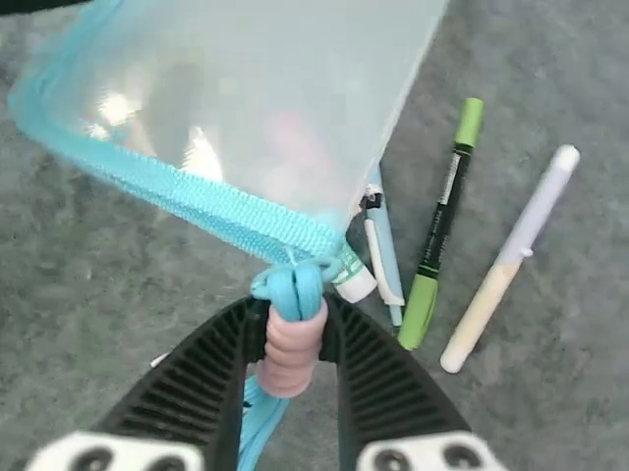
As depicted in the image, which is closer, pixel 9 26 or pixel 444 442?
pixel 444 442

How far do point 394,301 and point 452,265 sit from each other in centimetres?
4.0

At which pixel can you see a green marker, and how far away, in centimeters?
(442, 225), 24.6 centimeters

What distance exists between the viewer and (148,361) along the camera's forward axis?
230 millimetres

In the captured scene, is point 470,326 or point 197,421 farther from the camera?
point 470,326

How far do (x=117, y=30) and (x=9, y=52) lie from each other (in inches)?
2.15

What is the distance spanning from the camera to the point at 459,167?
24.9cm

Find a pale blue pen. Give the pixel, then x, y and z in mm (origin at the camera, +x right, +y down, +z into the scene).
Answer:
(384, 255), at (33, 11, 241)

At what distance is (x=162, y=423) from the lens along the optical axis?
0.268 feet

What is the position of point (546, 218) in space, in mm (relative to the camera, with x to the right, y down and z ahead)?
(128, -10, 255)

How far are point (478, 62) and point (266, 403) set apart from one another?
8.67 inches

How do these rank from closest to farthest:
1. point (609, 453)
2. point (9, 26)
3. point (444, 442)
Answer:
point (444, 442)
point (9, 26)
point (609, 453)

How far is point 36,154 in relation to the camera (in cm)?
22.4

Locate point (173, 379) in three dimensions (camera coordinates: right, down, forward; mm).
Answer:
(-31, 30, 93)

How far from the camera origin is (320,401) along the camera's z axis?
0.24m

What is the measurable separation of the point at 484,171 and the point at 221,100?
0.494 ft

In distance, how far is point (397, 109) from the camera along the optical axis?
0.25m

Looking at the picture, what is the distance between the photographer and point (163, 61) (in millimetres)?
231

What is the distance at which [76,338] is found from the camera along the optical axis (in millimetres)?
227
